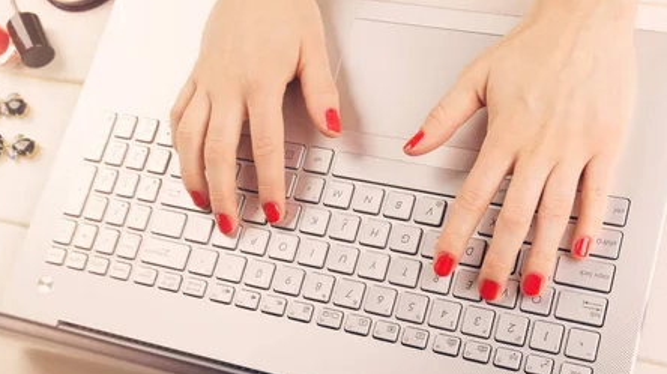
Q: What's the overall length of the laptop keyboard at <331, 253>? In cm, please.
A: Around 34.4 centimetres.
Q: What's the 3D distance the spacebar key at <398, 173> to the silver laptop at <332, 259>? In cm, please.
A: Around 6.8 centimetres.
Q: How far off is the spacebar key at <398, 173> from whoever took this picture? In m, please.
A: Around 0.671 metres.
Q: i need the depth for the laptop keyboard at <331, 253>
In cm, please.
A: Around 66.5 centimetres.
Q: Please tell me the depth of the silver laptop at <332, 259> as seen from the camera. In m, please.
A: Around 0.664 metres.
